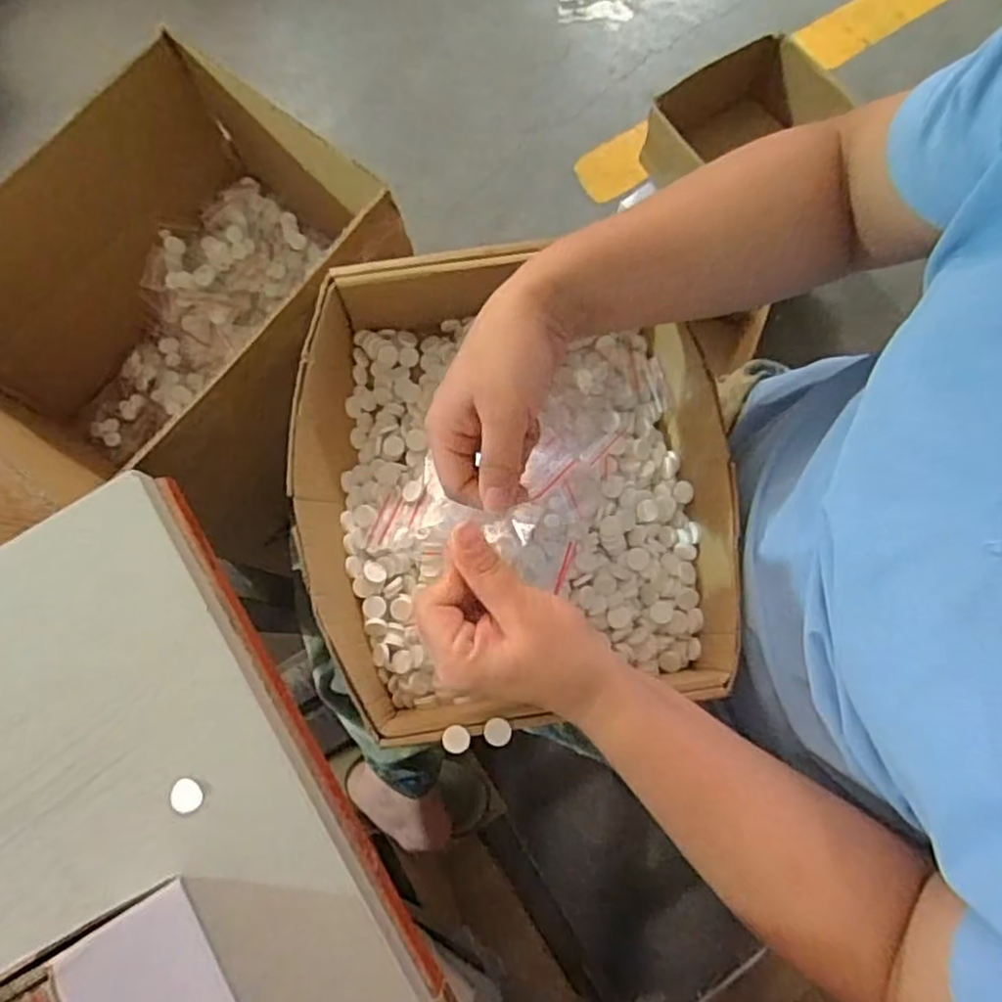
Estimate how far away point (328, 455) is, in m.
0.397
